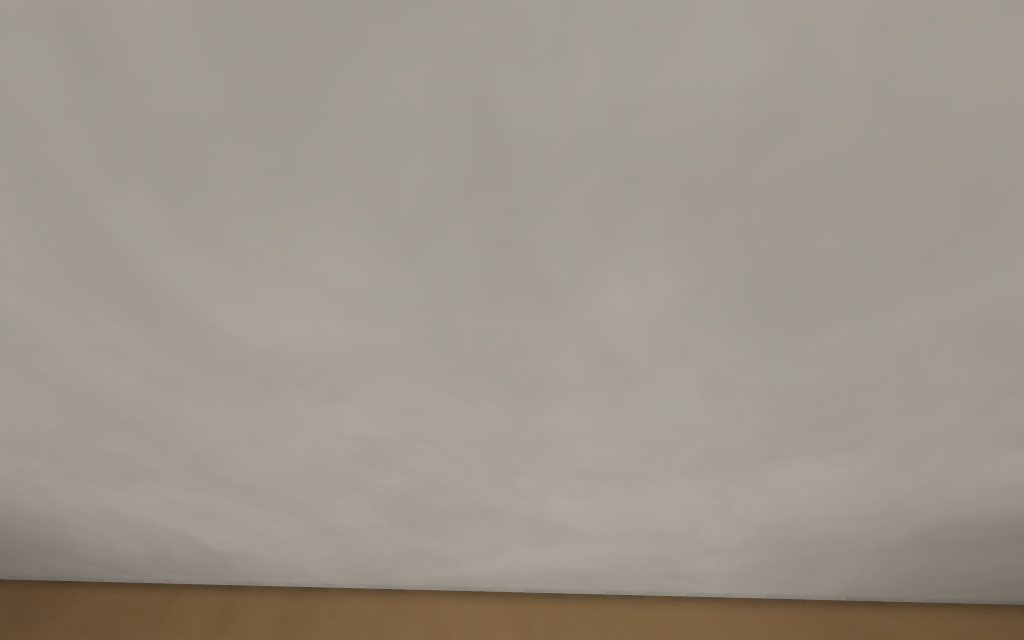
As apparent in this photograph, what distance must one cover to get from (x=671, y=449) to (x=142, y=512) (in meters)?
1.372

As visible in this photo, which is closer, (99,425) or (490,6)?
(490,6)

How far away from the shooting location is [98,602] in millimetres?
1408

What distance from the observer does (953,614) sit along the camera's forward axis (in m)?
1.169

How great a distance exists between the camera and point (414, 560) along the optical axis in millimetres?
1181

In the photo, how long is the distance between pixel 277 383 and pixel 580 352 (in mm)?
532

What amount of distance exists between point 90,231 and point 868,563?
1.771 metres

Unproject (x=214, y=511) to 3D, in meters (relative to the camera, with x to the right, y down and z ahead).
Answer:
(-0.787, 0.507, 1.033)

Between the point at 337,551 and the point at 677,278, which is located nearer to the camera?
the point at 677,278

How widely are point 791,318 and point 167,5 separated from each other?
79.0 cm

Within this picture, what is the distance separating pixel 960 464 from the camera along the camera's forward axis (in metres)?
0.745

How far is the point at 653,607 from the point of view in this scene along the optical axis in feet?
4.097

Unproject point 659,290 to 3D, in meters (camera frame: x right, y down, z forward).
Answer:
(0.200, -0.040, 0.530)

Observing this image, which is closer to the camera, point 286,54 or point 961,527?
point 286,54

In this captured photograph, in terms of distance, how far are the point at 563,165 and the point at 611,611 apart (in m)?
1.399

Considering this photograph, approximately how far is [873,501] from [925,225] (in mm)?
702

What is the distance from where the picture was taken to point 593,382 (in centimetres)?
65.1

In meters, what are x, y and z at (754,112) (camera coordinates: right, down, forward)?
(0.243, -0.208, 0.392)

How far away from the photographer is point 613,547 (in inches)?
41.54

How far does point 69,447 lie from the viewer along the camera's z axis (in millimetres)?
863

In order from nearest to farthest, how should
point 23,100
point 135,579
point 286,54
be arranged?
point 286,54, point 23,100, point 135,579

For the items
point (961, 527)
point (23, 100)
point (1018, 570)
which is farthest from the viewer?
point (1018, 570)

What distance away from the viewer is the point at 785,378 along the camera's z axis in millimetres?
624
